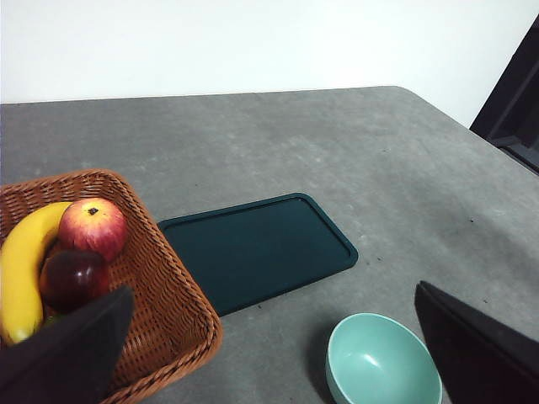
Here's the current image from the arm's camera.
**Question:** Side of the banana at (21, 262) with respect to the end effector: left or right?
**Answer:** left

**Question:** How far in front of the tool tip does the banana at (21, 262) sit along the tool axis, ignoring sideways offset?
**Answer:** around 23.2 centimeters

